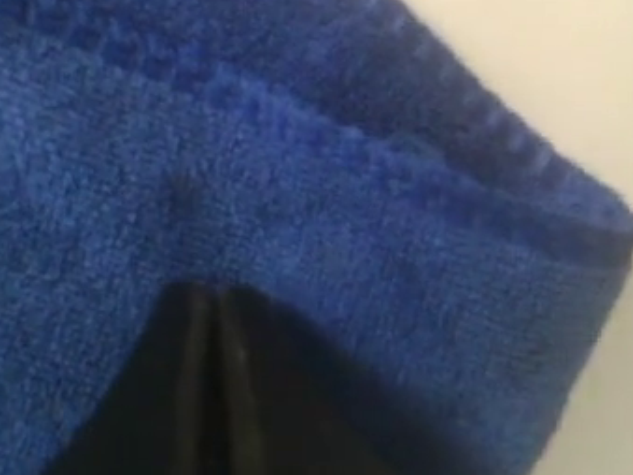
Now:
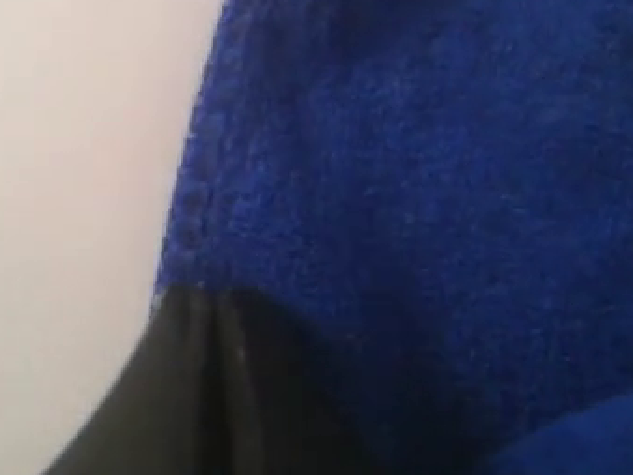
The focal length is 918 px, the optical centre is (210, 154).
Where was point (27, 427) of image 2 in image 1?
out of view
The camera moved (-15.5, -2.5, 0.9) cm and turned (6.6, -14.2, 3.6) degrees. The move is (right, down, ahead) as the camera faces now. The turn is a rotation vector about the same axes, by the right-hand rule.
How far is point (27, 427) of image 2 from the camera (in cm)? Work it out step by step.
In image 1: out of view, so can't triangulate
Depth by eye ~ 13.6 cm
